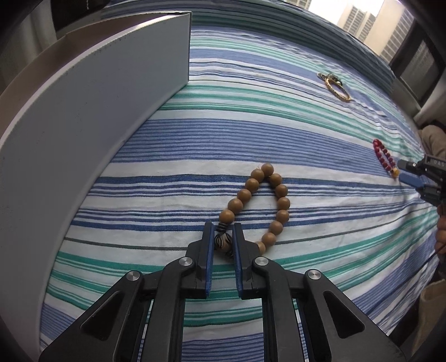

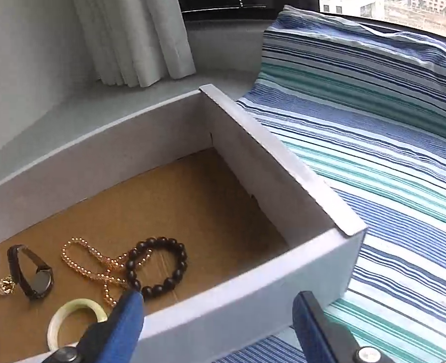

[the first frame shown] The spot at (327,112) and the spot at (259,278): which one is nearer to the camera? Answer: the spot at (259,278)
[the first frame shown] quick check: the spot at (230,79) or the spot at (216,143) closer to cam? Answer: the spot at (216,143)
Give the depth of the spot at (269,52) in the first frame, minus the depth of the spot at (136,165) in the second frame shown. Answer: -0.157m
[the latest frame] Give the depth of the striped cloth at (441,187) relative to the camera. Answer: 0.329m
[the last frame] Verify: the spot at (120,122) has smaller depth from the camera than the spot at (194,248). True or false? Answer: false
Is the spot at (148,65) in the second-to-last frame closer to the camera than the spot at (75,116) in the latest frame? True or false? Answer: true
